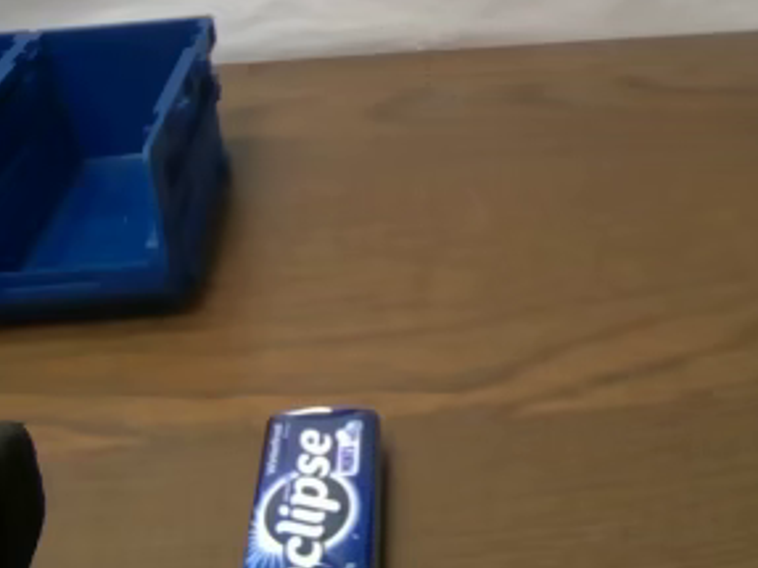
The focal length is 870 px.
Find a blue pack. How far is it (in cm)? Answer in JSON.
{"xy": [315, 527], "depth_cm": 25.7}
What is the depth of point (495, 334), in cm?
36.4
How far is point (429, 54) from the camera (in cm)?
62.6
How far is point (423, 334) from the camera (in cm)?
36.6
